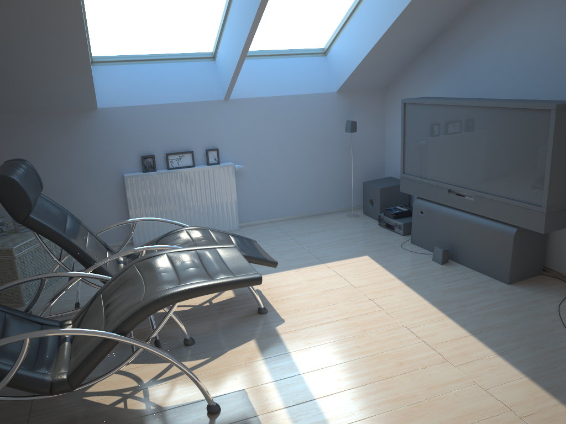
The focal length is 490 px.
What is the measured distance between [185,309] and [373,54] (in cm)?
325

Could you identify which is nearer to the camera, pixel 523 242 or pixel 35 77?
pixel 523 242

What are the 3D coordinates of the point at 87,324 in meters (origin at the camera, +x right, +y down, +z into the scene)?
(-1.11, 0.64, 2.79)

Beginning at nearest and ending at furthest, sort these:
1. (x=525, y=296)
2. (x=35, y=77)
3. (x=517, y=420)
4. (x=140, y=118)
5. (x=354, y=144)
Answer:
(x=517, y=420) < (x=525, y=296) < (x=35, y=77) < (x=140, y=118) < (x=354, y=144)

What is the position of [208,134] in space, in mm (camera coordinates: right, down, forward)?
(-833, -864, 5491)

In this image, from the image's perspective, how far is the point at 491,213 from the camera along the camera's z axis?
4.08 m

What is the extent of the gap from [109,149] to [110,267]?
6.45 ft

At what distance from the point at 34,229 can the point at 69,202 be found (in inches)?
86.6

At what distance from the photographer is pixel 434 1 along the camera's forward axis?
4.41 metres

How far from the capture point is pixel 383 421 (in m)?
2.52

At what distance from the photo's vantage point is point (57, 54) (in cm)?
399

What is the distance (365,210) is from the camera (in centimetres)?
609

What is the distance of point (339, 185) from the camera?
6221mm

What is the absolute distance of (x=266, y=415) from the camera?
261 centimetres

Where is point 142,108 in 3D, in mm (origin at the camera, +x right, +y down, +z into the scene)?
(-1481, -1096, 5182)

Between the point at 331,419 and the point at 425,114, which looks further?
the point at 425,114

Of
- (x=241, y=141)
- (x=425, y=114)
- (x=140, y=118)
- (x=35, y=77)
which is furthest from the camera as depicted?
(x=241, y=141)

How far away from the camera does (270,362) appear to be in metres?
3.08

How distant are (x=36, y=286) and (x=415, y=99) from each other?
3.83 meters

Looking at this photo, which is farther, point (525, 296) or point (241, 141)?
point (241, 141)

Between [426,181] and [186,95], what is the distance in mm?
2696

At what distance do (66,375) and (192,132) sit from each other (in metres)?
3.44

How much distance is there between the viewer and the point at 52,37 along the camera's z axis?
3.76 metres
